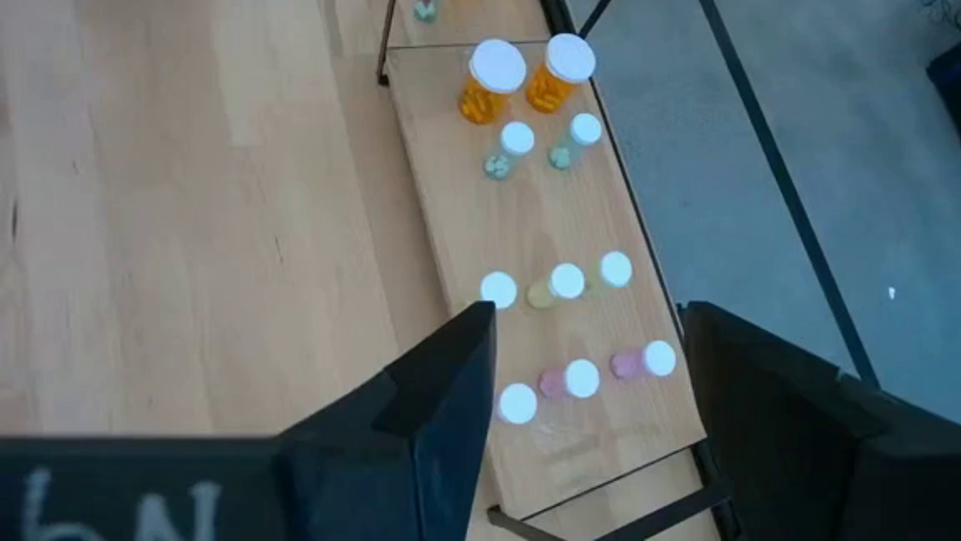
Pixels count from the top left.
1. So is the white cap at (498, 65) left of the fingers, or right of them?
It's left for the white cap at (498, 65).
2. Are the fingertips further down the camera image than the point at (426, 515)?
No.
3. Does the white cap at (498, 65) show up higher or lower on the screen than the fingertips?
In the image, the white cap at (498, 65) appears higher than the fingertips.
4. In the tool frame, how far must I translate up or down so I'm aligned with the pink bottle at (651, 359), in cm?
Move 17.5 cm down.
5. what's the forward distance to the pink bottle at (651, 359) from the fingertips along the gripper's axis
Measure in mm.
250 mm in the pointing direction.
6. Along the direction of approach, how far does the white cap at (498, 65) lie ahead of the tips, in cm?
The white cap at (498, 65) is 35.5 cm ahead.
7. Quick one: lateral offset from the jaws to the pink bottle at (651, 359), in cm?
Something like 8.1 cm right.
